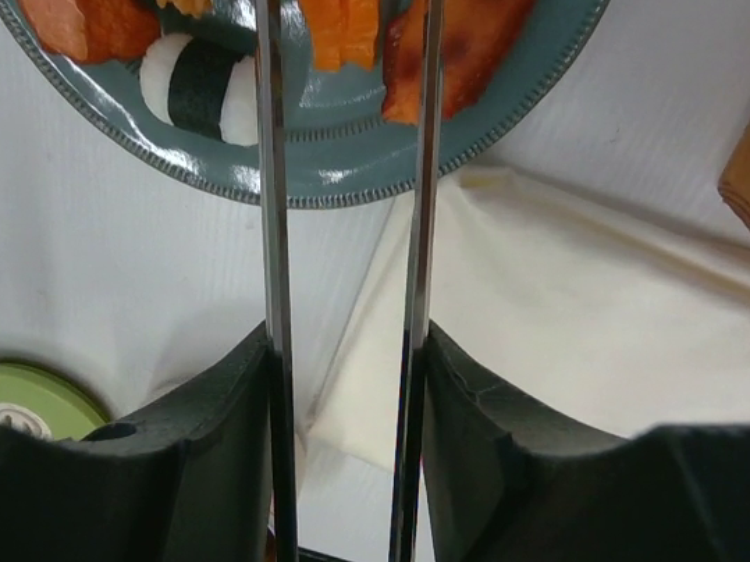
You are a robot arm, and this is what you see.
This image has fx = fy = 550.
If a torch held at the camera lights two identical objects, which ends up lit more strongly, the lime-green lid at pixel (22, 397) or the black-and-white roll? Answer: The black-and-white roll.
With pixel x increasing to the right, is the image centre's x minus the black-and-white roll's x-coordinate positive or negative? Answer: Positive.
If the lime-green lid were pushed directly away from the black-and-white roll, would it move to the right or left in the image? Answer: Left.
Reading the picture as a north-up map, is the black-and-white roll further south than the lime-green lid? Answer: No.
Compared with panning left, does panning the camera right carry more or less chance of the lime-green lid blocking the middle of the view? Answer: Less.
